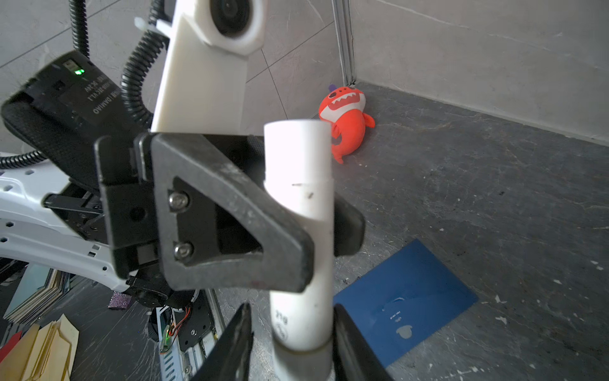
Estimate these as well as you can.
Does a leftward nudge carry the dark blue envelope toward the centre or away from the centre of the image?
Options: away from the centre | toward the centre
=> toward the centre
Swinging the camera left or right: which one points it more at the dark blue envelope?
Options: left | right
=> right
